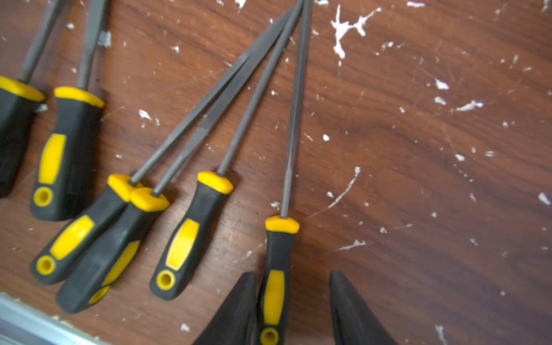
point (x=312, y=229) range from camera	10.7 centimetres
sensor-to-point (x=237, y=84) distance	10.8 centimetres
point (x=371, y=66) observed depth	10.9 centimetres
